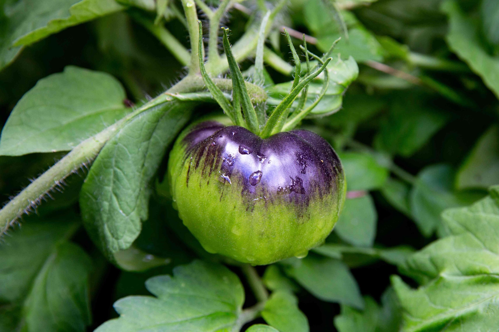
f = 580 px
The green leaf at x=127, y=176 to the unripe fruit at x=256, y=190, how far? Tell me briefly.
~6 centimeters
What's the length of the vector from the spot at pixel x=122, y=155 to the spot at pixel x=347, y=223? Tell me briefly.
I'd say 12 centimeters.
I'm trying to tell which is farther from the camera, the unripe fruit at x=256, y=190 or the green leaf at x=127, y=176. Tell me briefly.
The green leaf is further away.
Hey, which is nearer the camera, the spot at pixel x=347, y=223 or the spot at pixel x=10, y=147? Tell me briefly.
I'd say the spot at pixel x=10, y=147.
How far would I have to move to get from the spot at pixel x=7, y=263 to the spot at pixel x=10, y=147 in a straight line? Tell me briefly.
Around 6 centimeters, point to point.
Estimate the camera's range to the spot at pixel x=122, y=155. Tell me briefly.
Depth: 22 centimeters.
